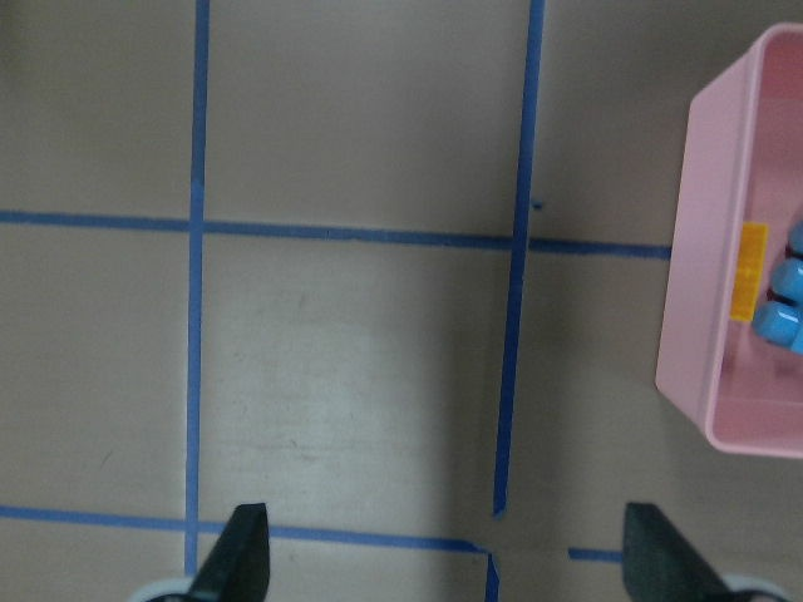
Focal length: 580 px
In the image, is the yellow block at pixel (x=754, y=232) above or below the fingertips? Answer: above
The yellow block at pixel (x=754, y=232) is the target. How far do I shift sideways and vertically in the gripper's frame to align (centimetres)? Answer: 23.0 centimetres right / 7.9 centimetres up
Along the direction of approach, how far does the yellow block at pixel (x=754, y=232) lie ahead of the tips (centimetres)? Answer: 25.8 centimetres
